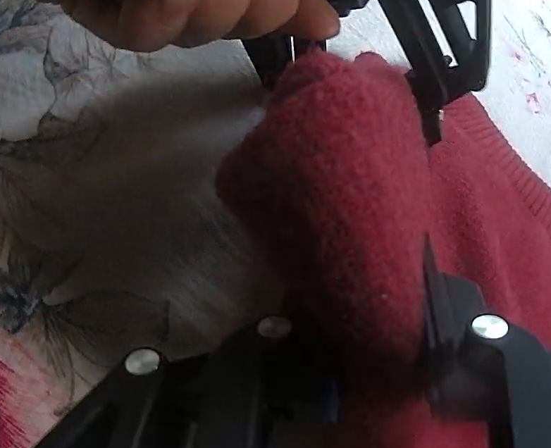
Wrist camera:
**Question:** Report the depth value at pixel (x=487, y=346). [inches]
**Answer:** 2.7

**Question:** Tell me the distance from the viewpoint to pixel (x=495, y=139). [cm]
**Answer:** 29.3

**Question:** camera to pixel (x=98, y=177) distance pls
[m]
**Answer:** 0.160

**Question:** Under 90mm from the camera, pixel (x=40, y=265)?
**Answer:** nope

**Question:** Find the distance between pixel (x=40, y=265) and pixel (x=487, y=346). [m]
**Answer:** 0.142

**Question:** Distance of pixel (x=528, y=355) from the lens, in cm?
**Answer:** 6.5

